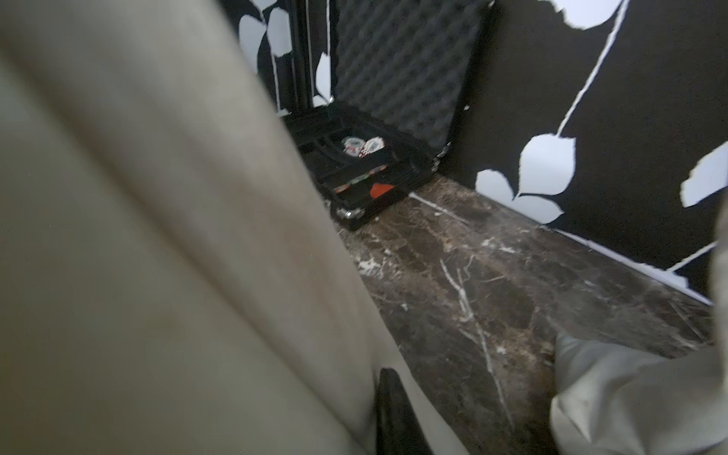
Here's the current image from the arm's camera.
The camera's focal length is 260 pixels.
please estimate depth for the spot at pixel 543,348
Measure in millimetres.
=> 259 mm
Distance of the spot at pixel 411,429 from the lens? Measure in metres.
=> 0.063 m
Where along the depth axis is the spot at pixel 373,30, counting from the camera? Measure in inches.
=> 17.0 in
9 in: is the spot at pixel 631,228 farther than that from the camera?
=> yep
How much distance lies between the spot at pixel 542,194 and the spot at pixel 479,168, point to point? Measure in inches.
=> 4.1 in
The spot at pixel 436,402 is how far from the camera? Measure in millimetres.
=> 220 mm
